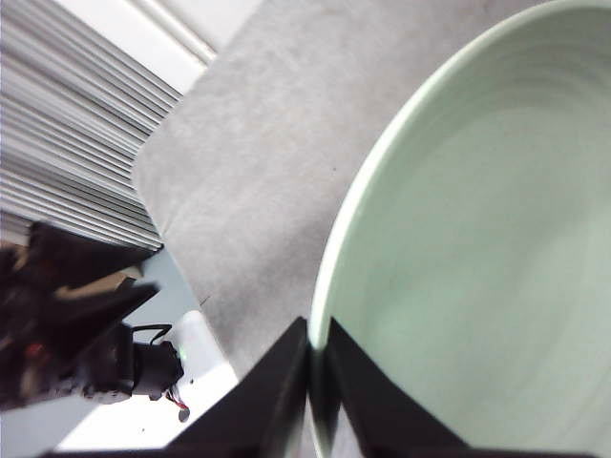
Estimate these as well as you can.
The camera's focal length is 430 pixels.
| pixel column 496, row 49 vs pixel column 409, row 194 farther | Pixel column 409, row 194. |
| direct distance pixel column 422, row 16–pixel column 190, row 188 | 388 millimeters. |
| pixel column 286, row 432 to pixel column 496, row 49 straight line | 108 millimeters. |
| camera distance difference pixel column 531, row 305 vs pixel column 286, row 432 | 93 millimeters. |
